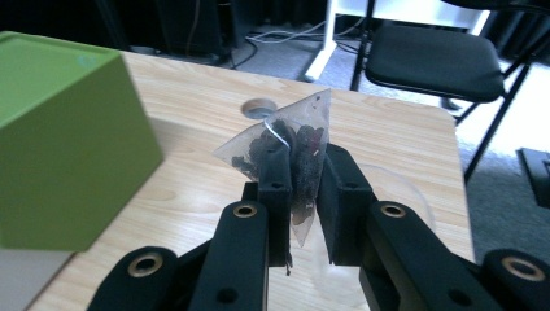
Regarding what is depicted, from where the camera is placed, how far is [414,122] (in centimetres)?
36.2

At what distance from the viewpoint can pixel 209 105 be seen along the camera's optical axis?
396 mm

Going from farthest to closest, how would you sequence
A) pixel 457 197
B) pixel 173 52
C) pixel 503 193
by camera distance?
pixel 173 52
pixel 503 193
pixel 457 197

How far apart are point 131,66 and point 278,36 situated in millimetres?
1646

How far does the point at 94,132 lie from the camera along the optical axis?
0.730 ft

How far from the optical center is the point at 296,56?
1.752m

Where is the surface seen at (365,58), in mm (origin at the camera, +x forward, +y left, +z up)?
(878, -283, 301)

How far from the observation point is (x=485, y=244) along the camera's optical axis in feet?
2.936

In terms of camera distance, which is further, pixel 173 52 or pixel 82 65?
pixel 173 52

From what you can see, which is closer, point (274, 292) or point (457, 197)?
point (274, 292)

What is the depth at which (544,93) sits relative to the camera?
4.834 feet

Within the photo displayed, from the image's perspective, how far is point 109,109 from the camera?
0.232m

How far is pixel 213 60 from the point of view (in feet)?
5.414

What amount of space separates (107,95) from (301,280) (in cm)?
21.6

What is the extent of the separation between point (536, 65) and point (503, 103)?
1.343m

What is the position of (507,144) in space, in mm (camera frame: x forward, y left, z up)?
(1203, -1003, 46)

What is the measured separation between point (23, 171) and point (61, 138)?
1.22 inches

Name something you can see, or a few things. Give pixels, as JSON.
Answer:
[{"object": "clear pyramid tea bag", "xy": [295, 139]}, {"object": "glass", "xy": [406, 185]}]
